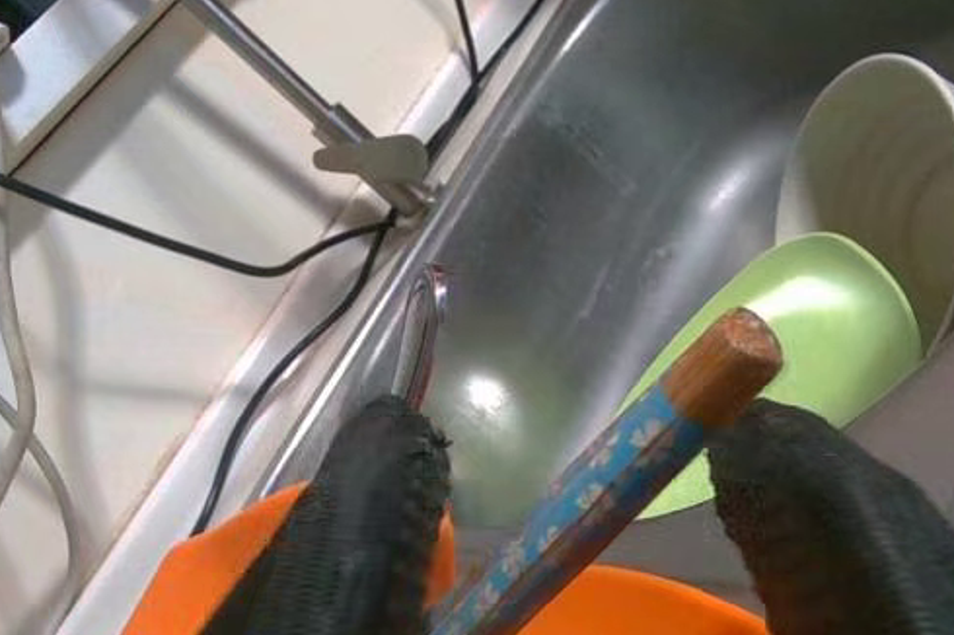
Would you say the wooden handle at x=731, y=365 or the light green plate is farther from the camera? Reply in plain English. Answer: The light green plate is the more distant one.
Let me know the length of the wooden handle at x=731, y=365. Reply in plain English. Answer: Roughly 1.4 centimetres at its longest.
